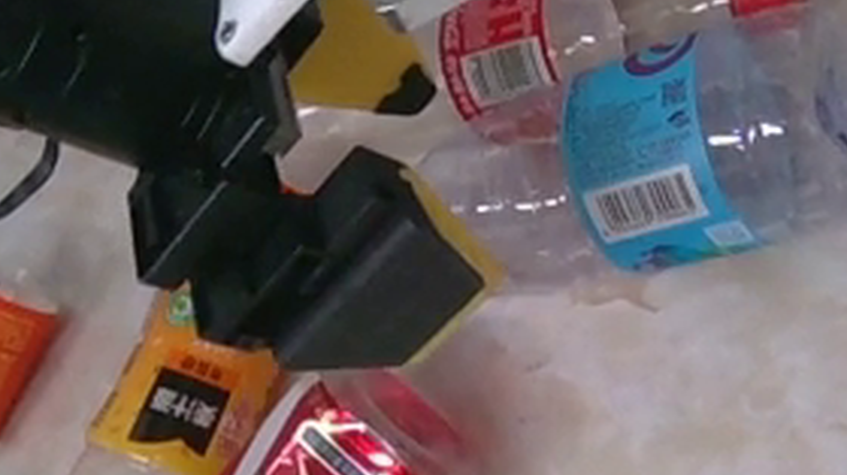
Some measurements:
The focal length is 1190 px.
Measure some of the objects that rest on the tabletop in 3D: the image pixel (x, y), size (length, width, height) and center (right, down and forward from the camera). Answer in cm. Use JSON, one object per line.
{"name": "plastic bottle blue label", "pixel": [645, 189], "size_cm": [5.3, 4.6, 7.4], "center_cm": [8.3, -1.4, 37.9]}

